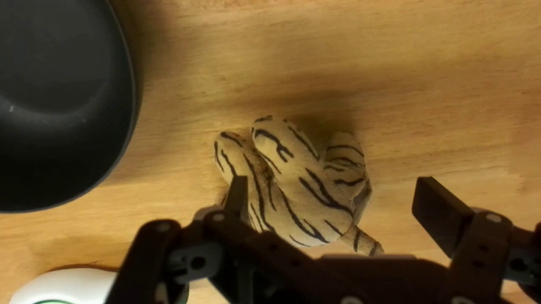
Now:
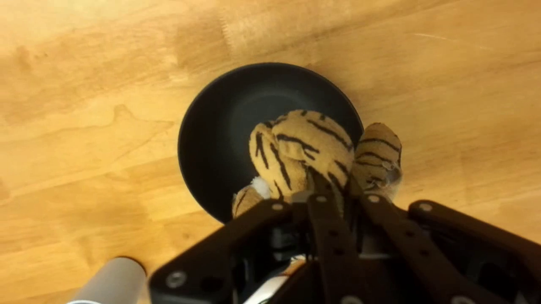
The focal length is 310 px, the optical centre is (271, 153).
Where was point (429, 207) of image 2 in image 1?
on the gripper
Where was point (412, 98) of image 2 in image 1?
[263, 12]
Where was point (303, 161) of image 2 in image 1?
moved
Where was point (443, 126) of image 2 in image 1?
[310, 68]
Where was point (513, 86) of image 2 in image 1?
[412, 17]
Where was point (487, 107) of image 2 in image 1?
[373, 45]
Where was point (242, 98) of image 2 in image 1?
out of view
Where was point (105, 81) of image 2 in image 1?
out of view
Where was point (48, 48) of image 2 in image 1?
out of view
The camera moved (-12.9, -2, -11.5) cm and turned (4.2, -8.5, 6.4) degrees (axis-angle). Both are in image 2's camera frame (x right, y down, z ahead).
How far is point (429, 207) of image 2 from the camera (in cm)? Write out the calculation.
In image 1: it moves with the camera, so can't triangulate
Estimated depth: about 11.9 cm
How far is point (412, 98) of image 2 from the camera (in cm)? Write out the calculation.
In image 1: (263, 12)
Lens distortion: small
Corrected for the turn = (263, 12) rotated by (-4.2, 8.5, -6.4) degrees = (295, 37)
Shift in x = 295 - 412 = -117 px
Pixels from centre = 295 - 271 = 24 px
Depth = (focal length * move right - pixels from centre * move ahead) / shift = (310 * (-12.9) - 24 * (-11.5)) / (-117) = (-3999 - (-276)) / (-117) = -3723 / (-117) = 31.8 cm
